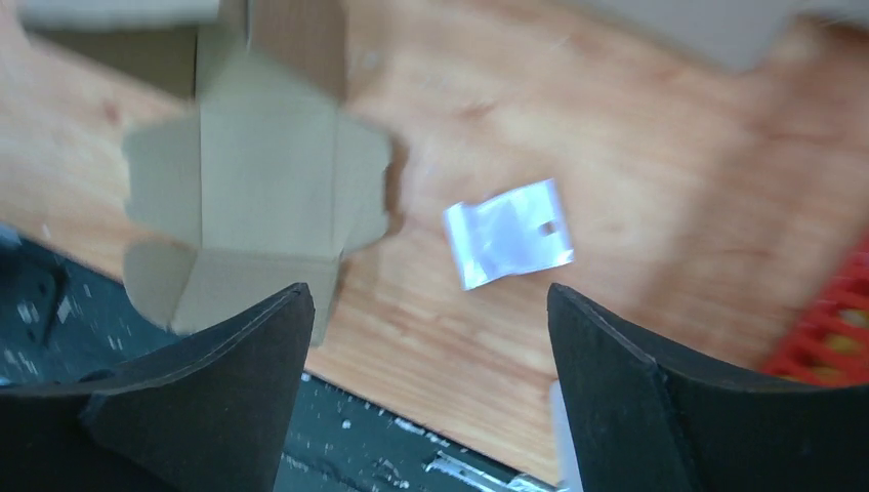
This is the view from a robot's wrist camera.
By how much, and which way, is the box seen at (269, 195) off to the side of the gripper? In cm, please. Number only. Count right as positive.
-10.5
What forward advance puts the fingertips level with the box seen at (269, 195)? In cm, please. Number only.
13.6
